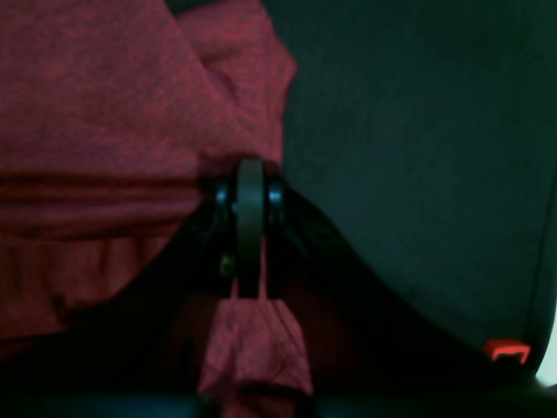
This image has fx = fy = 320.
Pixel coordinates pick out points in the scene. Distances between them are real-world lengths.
Please give distance of the spot at (360, 36) from the spot at (324, 60). Tell me briefly.
Answer: approx 0.8 inches
Does the spot at (324, 60) appear closer to the camera than the spot at (378, 215) in this picture? Reply YES or NO.
Answer: YES
I'd like the distance from the camera to the spot at (397, 276). Tell me briefly.
Answer: 7.4 inches.
